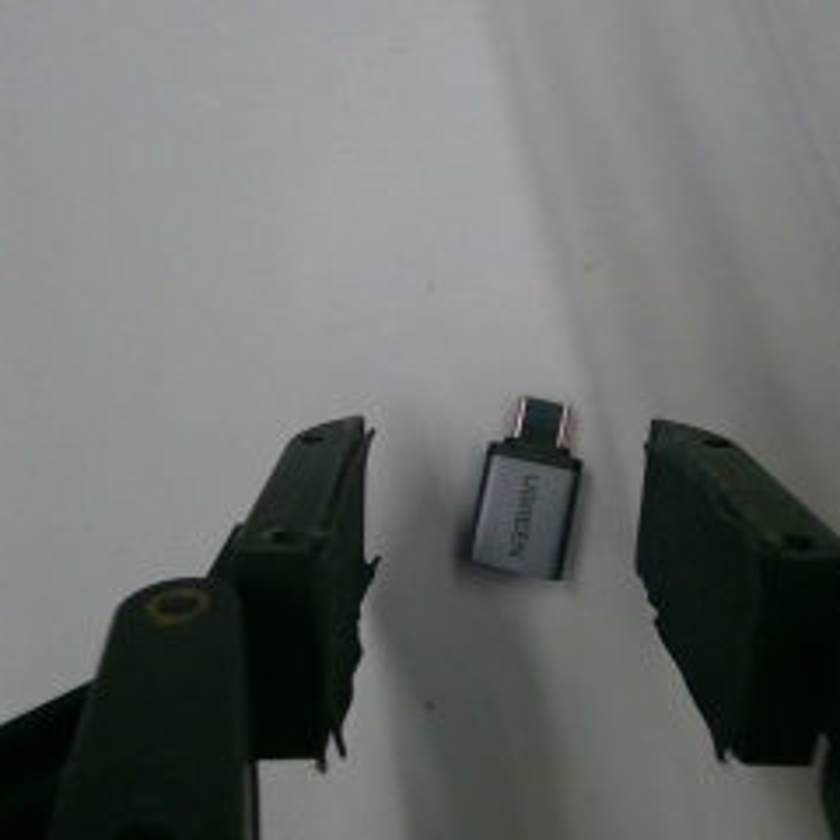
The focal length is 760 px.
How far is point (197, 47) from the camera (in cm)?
13.6
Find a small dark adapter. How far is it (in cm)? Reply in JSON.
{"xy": [530, 470], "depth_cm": 11.3}
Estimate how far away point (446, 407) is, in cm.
12.2
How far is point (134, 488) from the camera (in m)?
0.122
